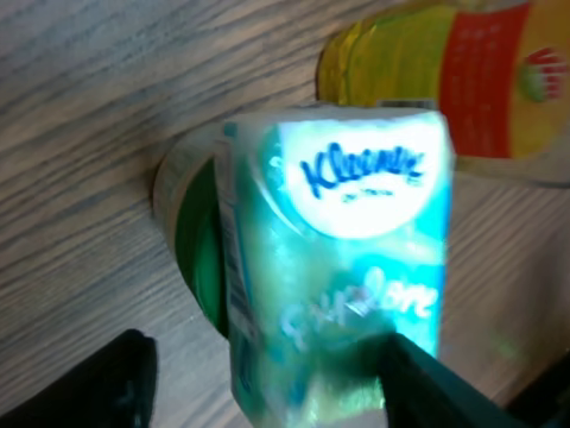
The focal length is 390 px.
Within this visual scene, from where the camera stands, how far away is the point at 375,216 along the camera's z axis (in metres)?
0.082

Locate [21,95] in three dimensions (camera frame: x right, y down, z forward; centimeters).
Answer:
(-9.9, -4.4, 13.9)

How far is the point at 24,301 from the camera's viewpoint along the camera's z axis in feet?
0.516

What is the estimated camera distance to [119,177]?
0.528 feet

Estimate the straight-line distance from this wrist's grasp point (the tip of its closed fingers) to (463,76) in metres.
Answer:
0.097

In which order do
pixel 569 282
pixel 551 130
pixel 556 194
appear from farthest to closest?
pixel 569 282 > pixel 556 194 > pixel 551 130

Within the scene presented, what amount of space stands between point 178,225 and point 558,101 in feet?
0.333

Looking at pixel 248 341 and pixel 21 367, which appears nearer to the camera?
pixel 248 341

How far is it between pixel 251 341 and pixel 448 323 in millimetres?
237

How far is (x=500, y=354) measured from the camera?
0.319 meters

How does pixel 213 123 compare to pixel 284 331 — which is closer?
pixel 284 331

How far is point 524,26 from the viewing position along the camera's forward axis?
0.100 meters

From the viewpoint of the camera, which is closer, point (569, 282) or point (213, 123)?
point (213, 123)

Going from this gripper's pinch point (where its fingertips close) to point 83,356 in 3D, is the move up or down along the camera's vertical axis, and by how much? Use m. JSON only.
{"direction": "down", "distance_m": 0.033}

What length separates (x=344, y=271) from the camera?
83 mm

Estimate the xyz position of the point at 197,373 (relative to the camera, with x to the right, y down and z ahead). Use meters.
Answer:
(-0.047, 0.085, 0.203)

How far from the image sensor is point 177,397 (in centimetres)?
20.2

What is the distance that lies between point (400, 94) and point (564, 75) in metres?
0.055

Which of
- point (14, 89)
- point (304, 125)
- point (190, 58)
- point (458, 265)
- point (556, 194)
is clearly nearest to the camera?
point (304, 125)

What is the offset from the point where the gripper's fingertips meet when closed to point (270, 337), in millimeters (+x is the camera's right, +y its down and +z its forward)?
(3, -8, -14)

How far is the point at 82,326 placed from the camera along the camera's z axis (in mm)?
171

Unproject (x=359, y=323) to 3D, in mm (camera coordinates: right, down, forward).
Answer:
(17, 25, 88)

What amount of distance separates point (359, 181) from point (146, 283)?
134mm

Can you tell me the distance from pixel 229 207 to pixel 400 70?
0.094 metres

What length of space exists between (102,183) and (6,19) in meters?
0.067

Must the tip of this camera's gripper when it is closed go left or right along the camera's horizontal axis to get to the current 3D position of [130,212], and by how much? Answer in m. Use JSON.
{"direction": "left", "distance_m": 0.062}

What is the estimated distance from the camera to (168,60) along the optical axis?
15.7 centimetres
